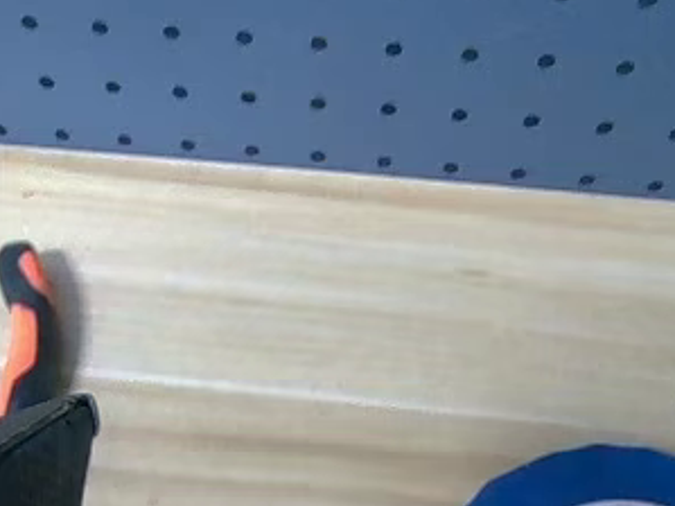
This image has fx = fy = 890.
| the spot at x=303, y=303 camera depth | 283 millimeters. |
| direct distance the spot at x=373, y=59–the spot at x=524, y=461 | 133 millimeters. |
| Euclidean distance the spot at x=610, y=344 to the spot at x=572, y=25 | 97 millimeters. |
| the spot at x=610, y=344 z distance from camera | 279 millimeters. |
| distance from the spot at x=321, y=220 to the spot at x=495, y=23 | 84 millimeters. |
| depth at the spot at x=321, y=220 | 308 millimeters. |
| the spot at x=572, y=25 z-depth | 275 millimeters. |
